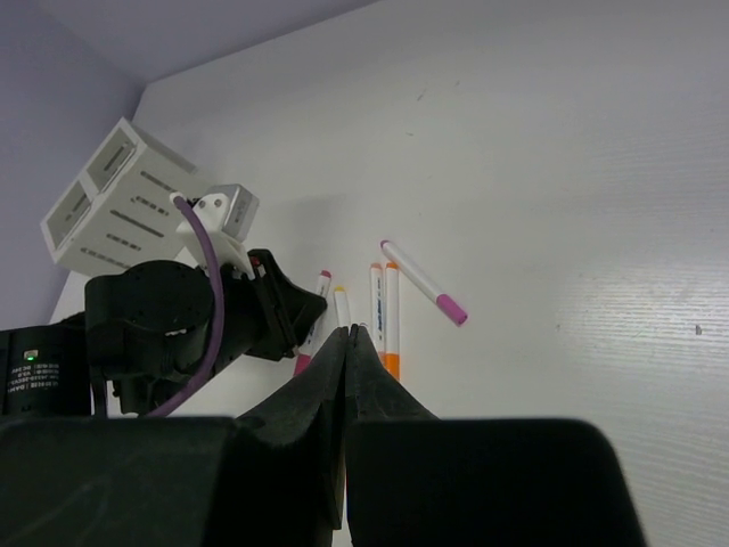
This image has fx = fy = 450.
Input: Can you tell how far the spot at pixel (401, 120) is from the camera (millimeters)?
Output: 518 millimeters
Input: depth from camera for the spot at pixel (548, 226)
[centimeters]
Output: 39 centimeters
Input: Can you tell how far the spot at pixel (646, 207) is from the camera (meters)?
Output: 0.35 meters
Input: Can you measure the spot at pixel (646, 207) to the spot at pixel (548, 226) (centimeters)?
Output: 7 centimeters
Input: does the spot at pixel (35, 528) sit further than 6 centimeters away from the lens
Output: Nope
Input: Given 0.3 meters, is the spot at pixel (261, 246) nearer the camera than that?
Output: Nope
